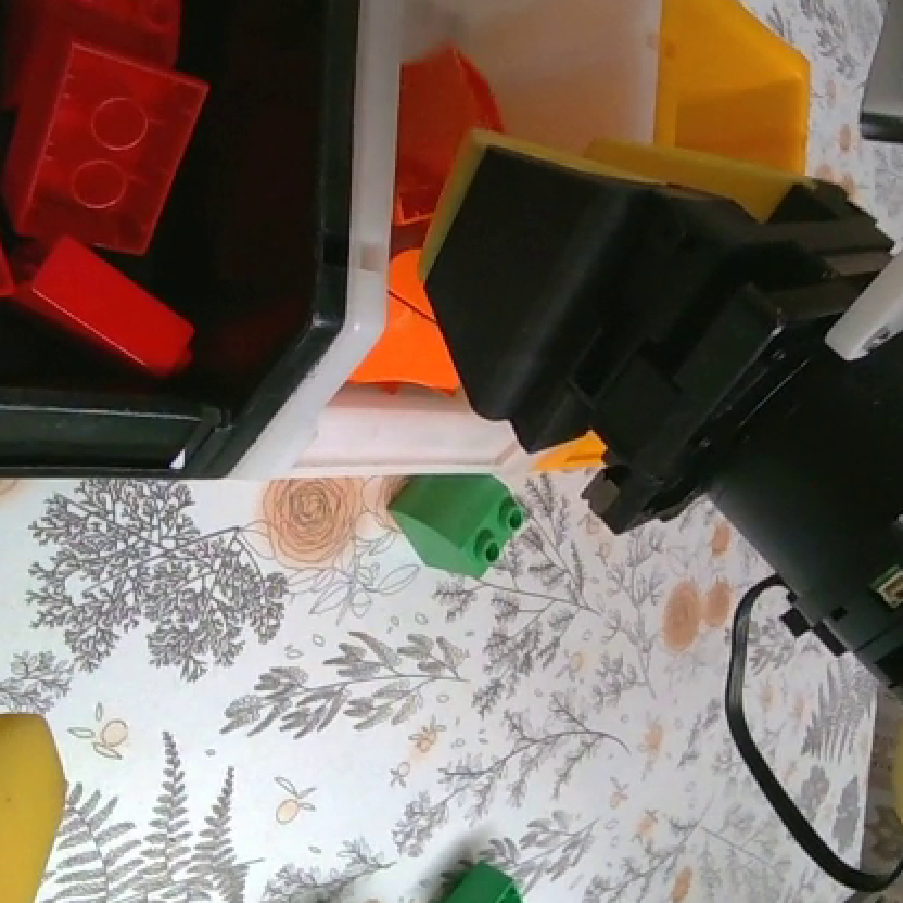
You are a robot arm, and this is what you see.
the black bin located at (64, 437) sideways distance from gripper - left by 9.1 cm
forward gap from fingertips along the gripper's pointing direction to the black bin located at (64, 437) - 10.0 cm
